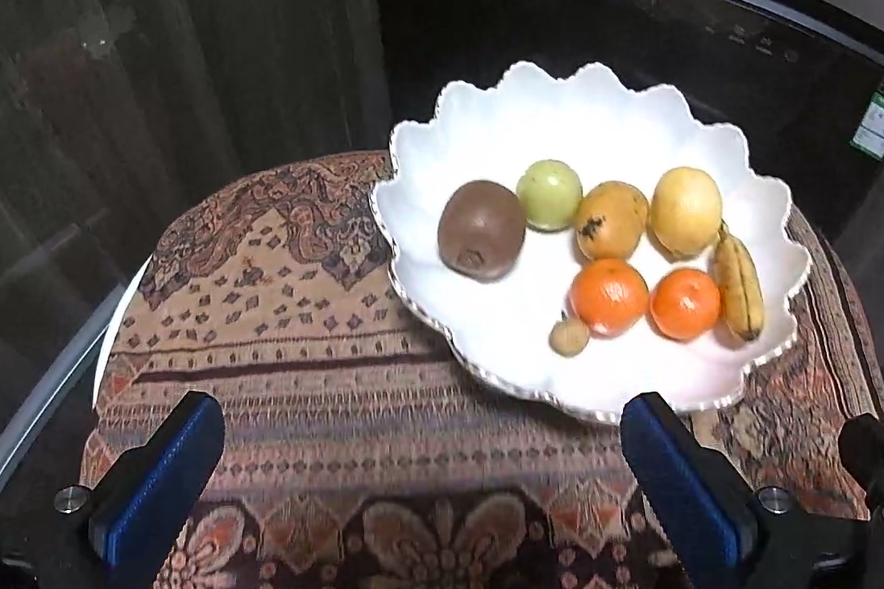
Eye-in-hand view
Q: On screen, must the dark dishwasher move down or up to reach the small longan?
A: down
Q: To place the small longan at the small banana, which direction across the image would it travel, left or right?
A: right
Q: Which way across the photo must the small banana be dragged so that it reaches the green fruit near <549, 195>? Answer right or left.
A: left
